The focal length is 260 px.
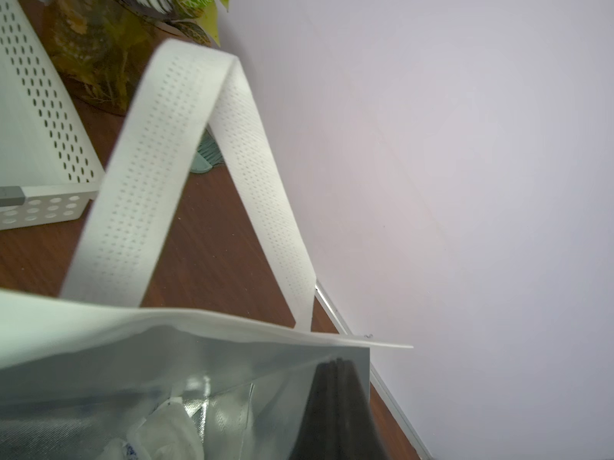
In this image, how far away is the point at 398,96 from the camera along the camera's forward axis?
406 millimetres

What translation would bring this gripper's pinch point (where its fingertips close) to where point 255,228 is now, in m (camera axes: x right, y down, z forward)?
(-0.037, -0.052, 0.063)

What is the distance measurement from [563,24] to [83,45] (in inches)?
24.86

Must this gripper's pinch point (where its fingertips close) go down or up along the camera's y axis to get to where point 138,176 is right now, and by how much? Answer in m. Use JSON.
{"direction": "up", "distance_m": 0.070}

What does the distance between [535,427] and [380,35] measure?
2.249 ft

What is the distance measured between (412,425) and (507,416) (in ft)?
0.62

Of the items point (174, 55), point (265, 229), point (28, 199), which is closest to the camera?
point (174, 55)

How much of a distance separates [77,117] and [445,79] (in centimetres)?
49.5

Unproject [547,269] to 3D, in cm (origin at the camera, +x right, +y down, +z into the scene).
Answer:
(36.2, 5.6, 36.5)

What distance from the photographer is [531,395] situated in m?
0.43

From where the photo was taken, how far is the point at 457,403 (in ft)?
1.63

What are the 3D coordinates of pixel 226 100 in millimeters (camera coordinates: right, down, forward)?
(-37, -58, 126)

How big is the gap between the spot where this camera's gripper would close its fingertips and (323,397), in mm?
22

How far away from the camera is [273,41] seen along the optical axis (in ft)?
1.57

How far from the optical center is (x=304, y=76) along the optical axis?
471 millimetres

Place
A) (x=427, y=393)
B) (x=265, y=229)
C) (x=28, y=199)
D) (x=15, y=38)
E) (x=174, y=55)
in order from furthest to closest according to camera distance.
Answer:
(x=427, y=393) → (x=15, y=38) → (x=28, y=199) → (x=265, y=229) → (x=174, y=55)

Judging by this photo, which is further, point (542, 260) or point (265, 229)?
point (542, 260)

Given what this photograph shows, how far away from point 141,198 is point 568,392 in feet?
2.08

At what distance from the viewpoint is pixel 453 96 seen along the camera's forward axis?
0.37m

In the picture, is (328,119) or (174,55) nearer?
(174,55)

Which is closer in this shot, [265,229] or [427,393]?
[265,229]

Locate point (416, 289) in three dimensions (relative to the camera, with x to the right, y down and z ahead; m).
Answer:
(0.209, 0.106, 0.479)

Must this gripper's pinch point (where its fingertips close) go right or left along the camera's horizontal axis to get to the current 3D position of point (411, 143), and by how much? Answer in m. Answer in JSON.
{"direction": "right", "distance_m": 0.167}

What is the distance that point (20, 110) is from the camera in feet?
1.24

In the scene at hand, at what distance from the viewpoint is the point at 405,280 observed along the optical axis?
485 millimetres

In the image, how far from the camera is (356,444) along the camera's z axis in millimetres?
58

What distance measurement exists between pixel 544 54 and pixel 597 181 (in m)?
0.17
